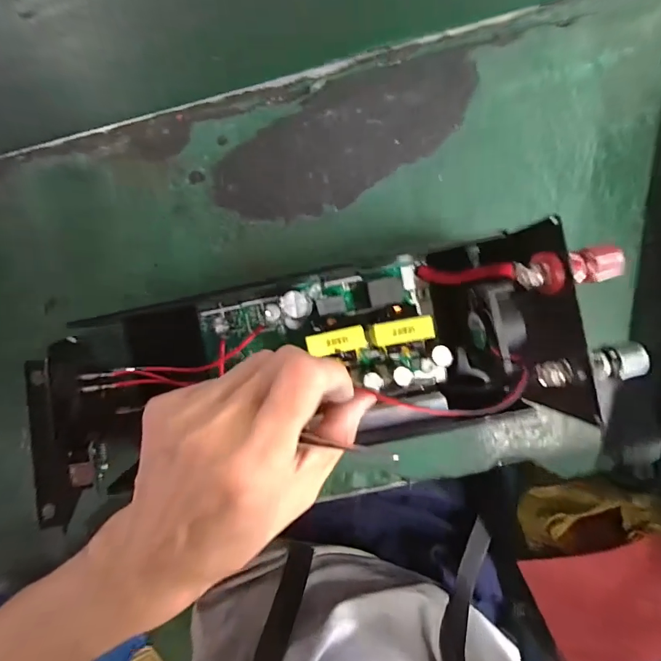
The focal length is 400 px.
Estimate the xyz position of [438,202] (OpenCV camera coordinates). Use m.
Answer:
(0.070, -0.084, 0.268)

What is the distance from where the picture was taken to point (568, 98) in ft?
0.86

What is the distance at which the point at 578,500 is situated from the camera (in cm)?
90.9

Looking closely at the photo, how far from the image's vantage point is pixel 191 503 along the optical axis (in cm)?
15.5

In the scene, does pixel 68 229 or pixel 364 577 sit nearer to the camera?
pixel 68 229

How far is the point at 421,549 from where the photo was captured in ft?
1.46

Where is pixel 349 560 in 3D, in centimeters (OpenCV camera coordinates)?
(1.8, 22.7, 39.2)

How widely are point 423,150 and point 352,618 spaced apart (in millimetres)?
383

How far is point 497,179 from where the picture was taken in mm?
264

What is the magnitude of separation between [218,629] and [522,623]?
0.91 m

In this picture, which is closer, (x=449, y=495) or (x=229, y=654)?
(x=229, y=654)

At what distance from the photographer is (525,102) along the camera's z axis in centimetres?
25.8

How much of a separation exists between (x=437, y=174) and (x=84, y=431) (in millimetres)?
270

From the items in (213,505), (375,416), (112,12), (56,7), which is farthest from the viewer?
(112,12)

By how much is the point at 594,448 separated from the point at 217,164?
315mm

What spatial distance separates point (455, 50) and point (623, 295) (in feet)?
0.63

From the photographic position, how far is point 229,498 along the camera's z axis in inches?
5.77

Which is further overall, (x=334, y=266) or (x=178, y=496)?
(x=334, y=266)

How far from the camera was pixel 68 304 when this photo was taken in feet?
0.91

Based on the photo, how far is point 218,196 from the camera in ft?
0.88

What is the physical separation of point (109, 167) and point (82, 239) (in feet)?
0.17

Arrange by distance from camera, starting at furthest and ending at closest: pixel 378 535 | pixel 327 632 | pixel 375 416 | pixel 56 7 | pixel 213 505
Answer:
pixel 56 7
pixel 378 535
pixel 327 632
pixel 375 416
pixel 213 505

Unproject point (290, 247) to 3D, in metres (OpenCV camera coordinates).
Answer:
(-0.028, -0.056, 0.271)
